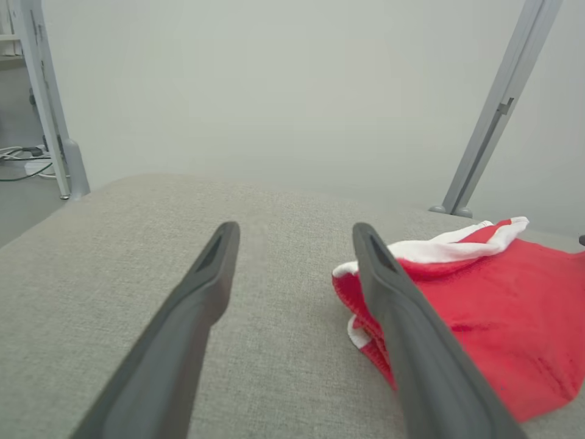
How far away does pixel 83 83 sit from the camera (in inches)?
27.85

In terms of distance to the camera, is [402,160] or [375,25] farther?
[402,160]

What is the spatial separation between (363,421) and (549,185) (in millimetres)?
755

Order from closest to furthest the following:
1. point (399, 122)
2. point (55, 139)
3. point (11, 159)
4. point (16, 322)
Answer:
point (16, 322), point (399, 122), point (55, 139), point (11, 159)

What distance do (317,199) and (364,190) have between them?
0.339 m

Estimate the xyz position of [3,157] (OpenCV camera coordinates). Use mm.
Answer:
(-1109, -241, 1144)

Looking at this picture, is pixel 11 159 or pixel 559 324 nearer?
pixel 559 324

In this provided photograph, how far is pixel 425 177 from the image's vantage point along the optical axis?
67.9cm

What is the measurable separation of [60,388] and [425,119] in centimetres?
68.2

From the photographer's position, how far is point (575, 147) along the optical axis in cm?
59.6

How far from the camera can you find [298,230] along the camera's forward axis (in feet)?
1.108

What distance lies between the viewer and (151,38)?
62.6cm

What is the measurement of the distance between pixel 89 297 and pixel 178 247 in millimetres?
82

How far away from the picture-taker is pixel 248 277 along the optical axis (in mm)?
267

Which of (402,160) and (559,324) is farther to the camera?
(402,160)

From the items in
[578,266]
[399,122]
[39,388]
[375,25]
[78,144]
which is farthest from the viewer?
[78,144]

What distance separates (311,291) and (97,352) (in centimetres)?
15.9

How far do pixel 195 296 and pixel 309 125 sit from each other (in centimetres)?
63.7

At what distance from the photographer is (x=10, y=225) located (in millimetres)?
870

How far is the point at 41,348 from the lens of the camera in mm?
201

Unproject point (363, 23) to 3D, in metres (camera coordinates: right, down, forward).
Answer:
(0.135, -0.372, 0.544)

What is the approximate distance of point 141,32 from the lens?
0.623 m

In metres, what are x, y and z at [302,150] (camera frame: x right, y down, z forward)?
(0.026, -0.161, 0.697)
